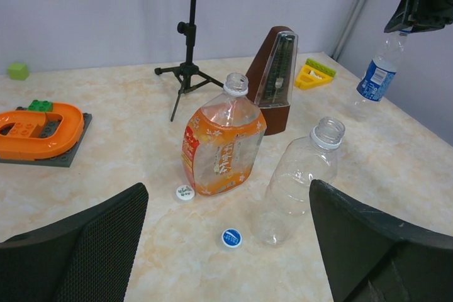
1. If this image were a map with north pointing up, which of the white cap seen at 184,190 or the blue cap seen at 231,237 would lie further north?
the white cap
2. With a dark bar growing down from the image's top, would the white cap seen at 184,190 stay uncovered longer than the blue cap seen at 231,237?
no
